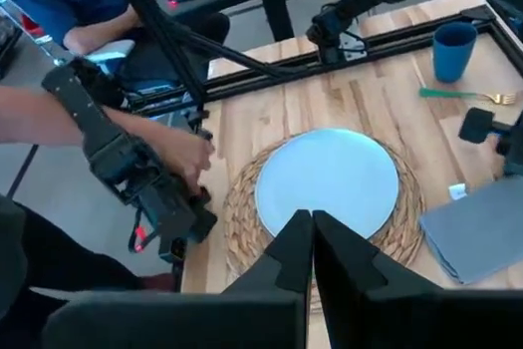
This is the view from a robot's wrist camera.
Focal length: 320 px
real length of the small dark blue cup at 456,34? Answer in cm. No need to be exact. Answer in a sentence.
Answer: The overall length of the small dark blue cup at 456,34 works out to 12 centimetres.
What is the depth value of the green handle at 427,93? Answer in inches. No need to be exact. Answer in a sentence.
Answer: Measured from the camera, the green handle at 427,93 is 28 inches away.
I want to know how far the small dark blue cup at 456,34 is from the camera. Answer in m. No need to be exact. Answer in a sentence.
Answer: The camera is separated from the small dark blue cup at 456,34 by 0.65 metres.
